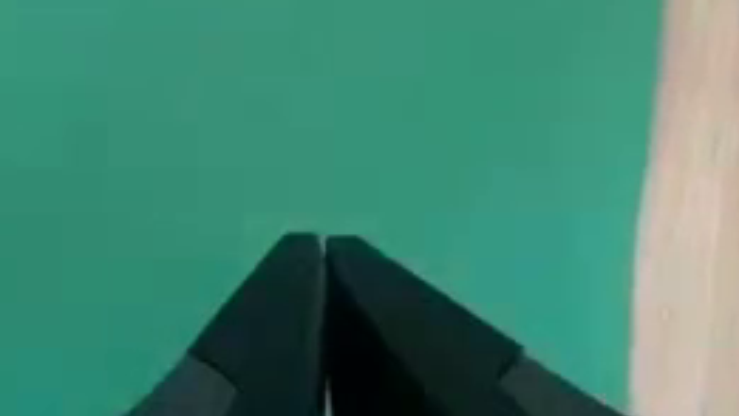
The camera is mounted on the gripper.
<question>Work out how far the spot at pixel (256, 9) is from the spot at pixel (445, 224). Use cm.</question>
<answer>I'd say 4.7 cm.</answer>
<question>Can you estimate how far the spot at pixel (284, 352) is from the spot at pixel (134, 106)? Use cm.</question>
<answer>Roughly 7.6 cm in a straight line.</answer>
<question>how far away is the spot at pixel (445, 224) from the camera in this shot
Use cm.</question>
<answer>Maybe 15.0 cm.</answer>
<question>depth of the spot at pixel (134, 106)
Use cm.</question>
<answer>That's 14.0 cm.</answer>
<question>Report the depth value at the spot at pixel (284, 352). Use cm.</question>
<answer>Depth: 7.6 cm.</answer>
<question>Who's closer to the camera, the spot at pixel (9, 154) or the spot at pixel (584, 230)?</question>
<answer>I'd say the spot at pixel (9, 154).</answer>
<question>Range to the spot at pixel (394, 159)? Use cm.</question>
<answer>Estimated at 15.1 cm.</answer>
